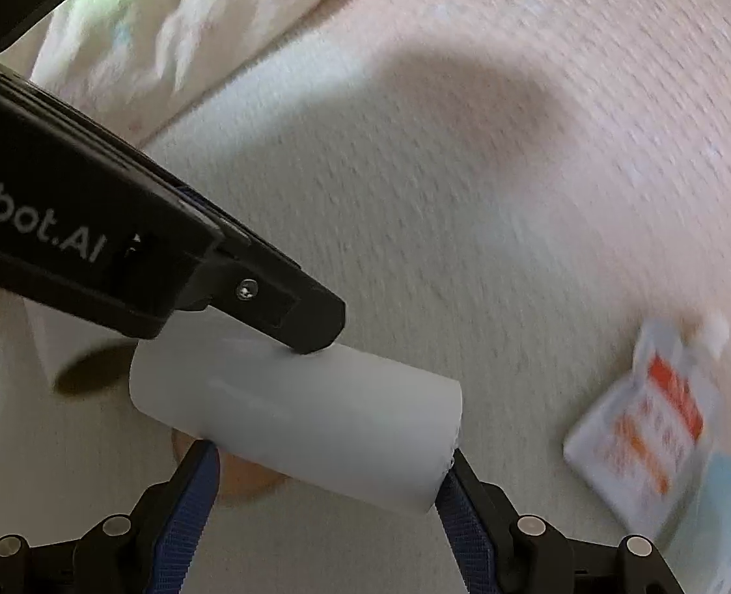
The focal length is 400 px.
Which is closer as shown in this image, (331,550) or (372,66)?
(331,550)

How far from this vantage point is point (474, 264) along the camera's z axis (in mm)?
231

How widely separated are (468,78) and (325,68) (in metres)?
0.11

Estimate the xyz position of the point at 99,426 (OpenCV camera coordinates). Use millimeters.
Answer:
(-165, 79, 200)

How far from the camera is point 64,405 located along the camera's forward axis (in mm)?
202

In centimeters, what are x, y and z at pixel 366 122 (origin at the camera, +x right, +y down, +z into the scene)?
(0.3, -12.0, 25.8)

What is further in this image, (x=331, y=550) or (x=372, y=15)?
(x=372, y=15)

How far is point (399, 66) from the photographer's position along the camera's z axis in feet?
0.87

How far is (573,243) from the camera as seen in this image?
23.2cm

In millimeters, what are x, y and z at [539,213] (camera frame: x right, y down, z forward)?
(113, -55, 238)

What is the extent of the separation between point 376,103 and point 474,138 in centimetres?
7.2

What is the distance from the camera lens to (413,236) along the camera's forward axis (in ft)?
0.77

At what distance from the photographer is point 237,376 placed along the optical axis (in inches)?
4.30

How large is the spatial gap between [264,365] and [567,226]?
21.4 centimetres

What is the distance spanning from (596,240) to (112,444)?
333 mm

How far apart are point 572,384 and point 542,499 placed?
6.8 cm

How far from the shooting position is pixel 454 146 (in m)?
0.25

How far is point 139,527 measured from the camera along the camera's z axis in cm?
6.6

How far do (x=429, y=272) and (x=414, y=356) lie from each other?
0.163ft

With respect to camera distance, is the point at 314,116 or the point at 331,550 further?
the point at 314,116

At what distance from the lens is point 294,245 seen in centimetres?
23.4
